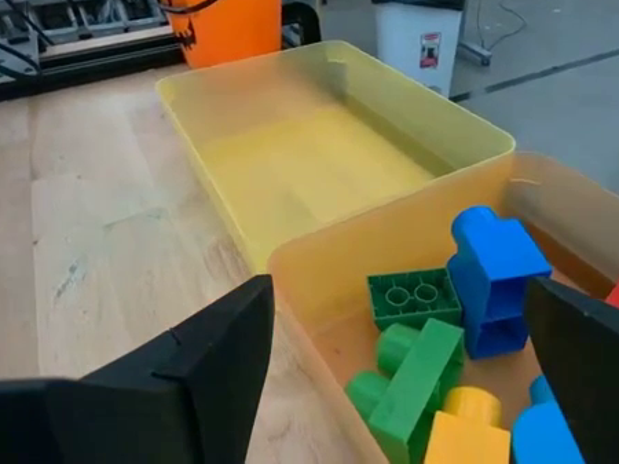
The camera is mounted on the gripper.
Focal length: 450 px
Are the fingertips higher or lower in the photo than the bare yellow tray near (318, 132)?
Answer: lower
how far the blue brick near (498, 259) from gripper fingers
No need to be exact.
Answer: 12 cm
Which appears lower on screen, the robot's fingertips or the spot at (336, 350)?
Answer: the spot at (336, 350)
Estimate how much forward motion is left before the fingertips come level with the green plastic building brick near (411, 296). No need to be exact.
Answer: 13 cm
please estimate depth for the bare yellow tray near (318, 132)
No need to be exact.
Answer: 43 cm
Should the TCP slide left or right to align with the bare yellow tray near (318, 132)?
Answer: left
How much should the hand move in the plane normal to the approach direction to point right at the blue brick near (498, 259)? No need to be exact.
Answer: right: 6 cm, then down: 4 cm
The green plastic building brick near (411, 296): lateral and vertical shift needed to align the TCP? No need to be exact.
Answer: right: 2 cm, then down: 8 cm
